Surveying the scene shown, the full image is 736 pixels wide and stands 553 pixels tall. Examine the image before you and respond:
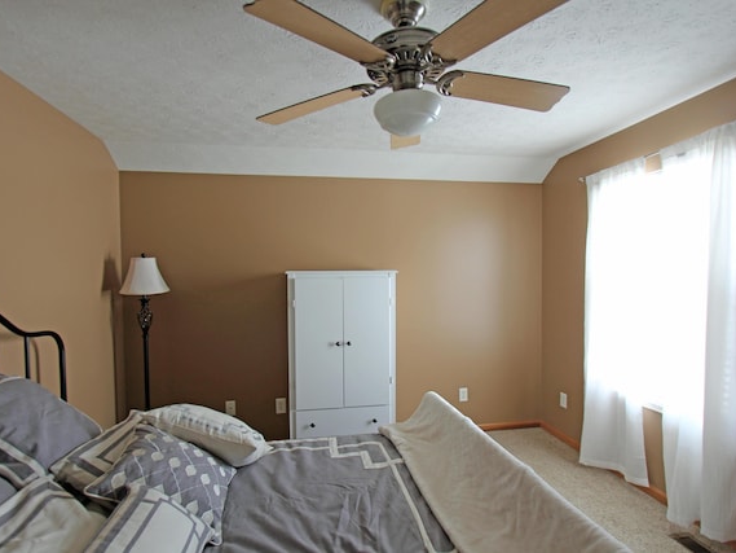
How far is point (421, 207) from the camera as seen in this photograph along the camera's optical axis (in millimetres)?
3601

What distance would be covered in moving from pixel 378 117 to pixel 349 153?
1.99 meters

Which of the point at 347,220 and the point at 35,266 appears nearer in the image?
the point at 35,266

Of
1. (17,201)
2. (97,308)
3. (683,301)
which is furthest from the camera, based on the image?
(97,308)

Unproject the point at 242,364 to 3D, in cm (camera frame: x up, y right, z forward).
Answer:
(-73, -105, 332)

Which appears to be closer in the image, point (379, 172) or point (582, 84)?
point (582, 84)

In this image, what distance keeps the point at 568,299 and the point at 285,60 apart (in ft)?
9.53

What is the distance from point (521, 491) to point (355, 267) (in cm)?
238

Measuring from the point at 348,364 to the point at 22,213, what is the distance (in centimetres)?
216

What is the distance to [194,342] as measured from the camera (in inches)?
128

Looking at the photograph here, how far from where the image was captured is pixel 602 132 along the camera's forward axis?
2938mm

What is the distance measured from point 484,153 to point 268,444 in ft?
9.09

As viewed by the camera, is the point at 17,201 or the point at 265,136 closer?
the point at 17,201

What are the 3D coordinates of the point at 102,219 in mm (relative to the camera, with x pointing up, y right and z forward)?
(413, -1922, 2859)

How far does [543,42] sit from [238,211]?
2454mm

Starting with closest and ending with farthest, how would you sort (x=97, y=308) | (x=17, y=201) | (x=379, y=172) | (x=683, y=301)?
(x=17, y=201), (x=683, y=301), (x=97, y=308), (x=379, y=172)

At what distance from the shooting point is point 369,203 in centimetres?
351

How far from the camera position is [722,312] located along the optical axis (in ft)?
6.87

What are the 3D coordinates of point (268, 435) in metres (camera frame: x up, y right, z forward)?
(-1.34, -0.84, 3.37)

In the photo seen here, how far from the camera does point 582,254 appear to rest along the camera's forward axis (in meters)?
3.27

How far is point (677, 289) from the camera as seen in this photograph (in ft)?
7.88

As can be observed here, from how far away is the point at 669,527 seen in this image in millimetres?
2345

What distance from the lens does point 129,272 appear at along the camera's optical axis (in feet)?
9.48
